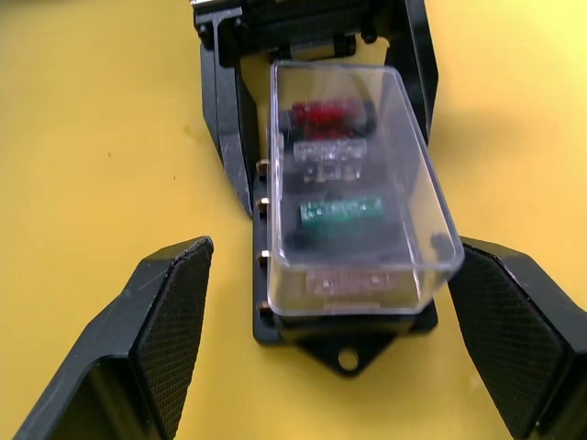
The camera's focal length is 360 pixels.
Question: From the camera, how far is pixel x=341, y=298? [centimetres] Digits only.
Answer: 8

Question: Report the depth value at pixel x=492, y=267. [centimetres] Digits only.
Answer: 8

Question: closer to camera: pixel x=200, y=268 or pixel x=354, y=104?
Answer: pixel x=200, y=268

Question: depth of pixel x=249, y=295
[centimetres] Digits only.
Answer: 11

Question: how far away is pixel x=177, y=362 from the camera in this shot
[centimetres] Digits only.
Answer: 7

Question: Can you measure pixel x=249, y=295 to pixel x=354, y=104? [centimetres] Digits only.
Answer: 7

